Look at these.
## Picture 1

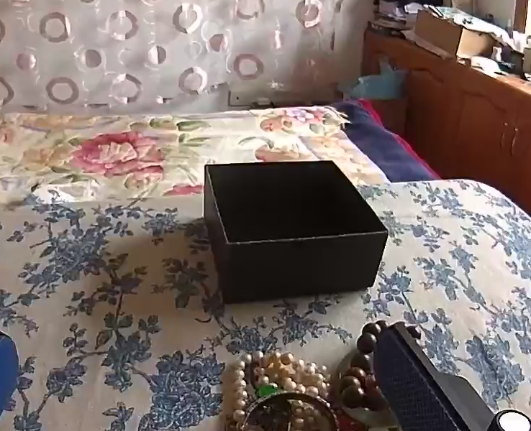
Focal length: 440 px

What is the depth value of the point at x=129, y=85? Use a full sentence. In camera coordinates, the point at x=129, y=85 has a depth of 2051 millimetres.
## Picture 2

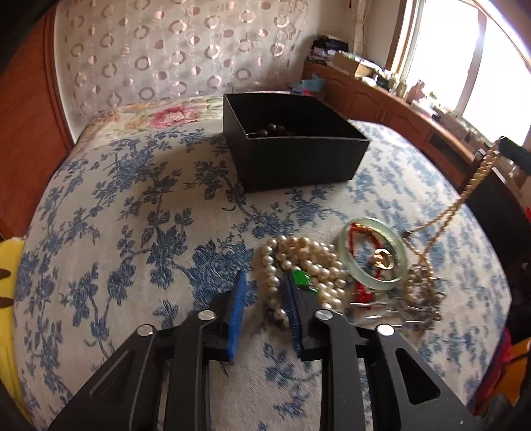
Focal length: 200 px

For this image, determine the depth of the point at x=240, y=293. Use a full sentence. The estimated depth of the point at x=240, y=293 from the camera is 98 millimetres.
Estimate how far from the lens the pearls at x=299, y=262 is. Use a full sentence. The range from the camera to the pearls at x=299, y=262 is 140 millimetres.
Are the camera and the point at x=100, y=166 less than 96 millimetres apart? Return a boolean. false
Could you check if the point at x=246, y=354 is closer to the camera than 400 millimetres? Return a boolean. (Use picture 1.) true
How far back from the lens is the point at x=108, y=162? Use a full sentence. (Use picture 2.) The image puts the point at x=108, y=162 at a depth of 199 millimetres.
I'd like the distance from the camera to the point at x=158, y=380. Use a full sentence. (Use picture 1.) The point at x=158, y=380 lies at roughly 266 millimetres from the camera.
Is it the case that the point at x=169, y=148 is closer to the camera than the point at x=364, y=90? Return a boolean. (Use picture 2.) true
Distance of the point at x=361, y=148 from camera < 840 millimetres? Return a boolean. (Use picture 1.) false
